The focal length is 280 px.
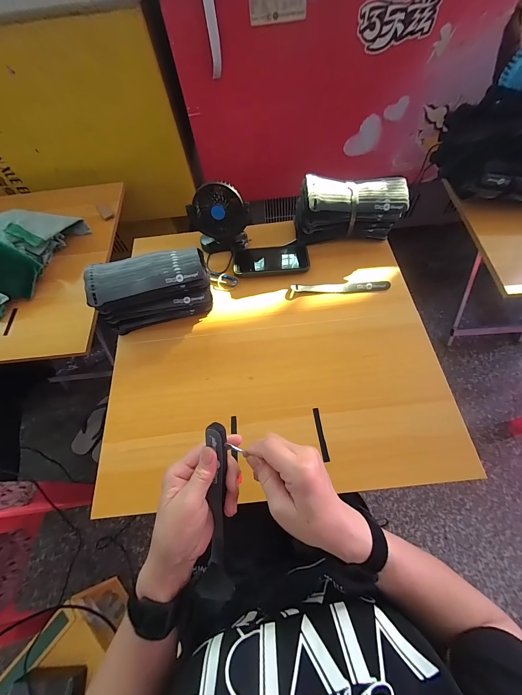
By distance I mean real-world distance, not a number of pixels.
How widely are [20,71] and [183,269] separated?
807 mm

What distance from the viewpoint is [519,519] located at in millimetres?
834

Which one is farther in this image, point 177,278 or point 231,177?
point 231,177

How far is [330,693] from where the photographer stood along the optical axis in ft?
0.682

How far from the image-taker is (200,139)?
844 millimetres

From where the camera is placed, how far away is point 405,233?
1280mm

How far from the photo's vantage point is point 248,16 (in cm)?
62.6

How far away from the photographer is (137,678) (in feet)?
0.913

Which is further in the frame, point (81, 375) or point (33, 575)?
point (81, 375)

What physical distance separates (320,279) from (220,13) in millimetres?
627

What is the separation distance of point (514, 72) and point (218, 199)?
77.5 centimetres

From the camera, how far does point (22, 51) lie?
0.708 meters

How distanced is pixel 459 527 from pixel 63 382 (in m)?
1.472

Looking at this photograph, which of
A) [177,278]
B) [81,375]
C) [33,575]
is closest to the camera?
[177,278]

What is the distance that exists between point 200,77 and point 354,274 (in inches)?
25.50

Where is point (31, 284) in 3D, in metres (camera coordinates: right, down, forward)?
(-0.557, -0.154, 0.676)

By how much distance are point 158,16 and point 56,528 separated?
56.51 inches

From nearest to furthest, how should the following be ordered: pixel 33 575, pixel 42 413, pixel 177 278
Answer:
1. pixel 177 278
2. pixel 33 575
3. pixel 42 413

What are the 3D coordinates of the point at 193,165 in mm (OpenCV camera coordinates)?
(-226, -608, 930)

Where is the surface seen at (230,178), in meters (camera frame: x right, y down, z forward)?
(-0.101, -0.556, 0.917)

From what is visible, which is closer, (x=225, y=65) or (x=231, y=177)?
(x=225, y=65)

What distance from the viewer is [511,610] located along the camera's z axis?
0.752 m

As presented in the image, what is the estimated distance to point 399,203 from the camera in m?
0.564
